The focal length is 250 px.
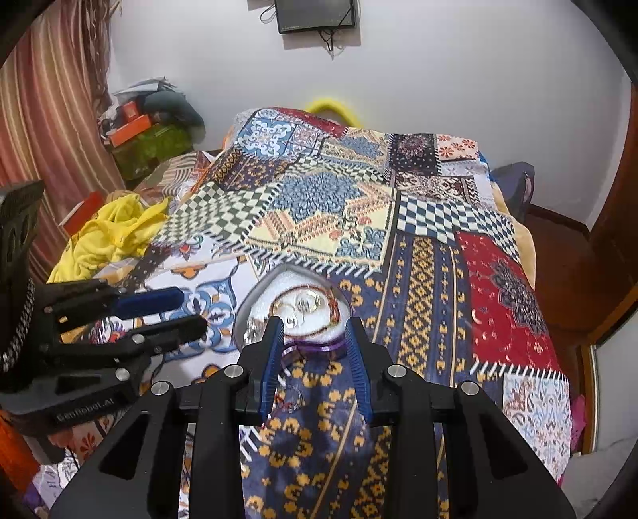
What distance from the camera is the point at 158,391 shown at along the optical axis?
0.061 m

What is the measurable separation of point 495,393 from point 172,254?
1.207ft

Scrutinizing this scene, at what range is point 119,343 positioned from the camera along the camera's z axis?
3.75 inches

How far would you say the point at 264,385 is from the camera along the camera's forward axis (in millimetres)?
74

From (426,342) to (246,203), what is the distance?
0.994 feet

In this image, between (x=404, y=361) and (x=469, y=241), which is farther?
(x=469, y=241)

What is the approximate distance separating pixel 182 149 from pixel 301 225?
166.2 cm

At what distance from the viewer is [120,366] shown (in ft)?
0.282

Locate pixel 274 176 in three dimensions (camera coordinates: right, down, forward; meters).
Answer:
(-0.078, -0.186, 0.495)

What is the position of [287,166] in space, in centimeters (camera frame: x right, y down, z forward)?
(-5.2, -21.5, 51.0)

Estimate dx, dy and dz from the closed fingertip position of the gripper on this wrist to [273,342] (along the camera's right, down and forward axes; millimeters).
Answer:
(-17, -4, -31)

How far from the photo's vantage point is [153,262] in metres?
0.324

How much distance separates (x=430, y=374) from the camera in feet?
0.545

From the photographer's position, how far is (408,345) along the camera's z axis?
190 mm

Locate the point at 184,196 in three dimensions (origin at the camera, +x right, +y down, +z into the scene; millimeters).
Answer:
(-358, -192, 612)

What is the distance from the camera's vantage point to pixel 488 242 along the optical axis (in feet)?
0.923

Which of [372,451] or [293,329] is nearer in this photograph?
[372,451]

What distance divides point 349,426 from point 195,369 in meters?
0.138

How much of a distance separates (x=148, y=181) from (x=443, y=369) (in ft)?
4.371

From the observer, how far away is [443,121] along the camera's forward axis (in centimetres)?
103.2

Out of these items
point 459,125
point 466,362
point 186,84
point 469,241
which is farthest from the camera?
point 186,84

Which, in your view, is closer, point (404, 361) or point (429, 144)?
point (404, 361)

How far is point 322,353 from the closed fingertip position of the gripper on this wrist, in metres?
0.068

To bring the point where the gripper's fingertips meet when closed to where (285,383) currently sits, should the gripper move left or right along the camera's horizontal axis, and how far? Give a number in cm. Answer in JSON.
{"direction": "left", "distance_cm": 2.2}

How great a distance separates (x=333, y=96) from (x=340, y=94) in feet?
0.139

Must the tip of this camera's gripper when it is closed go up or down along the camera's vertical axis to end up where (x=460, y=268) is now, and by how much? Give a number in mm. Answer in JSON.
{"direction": "up", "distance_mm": 33}

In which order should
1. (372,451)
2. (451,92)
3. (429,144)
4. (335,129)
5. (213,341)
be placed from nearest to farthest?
(372,451)
(213,341)
(429,144)
(335,129)
(451,92)
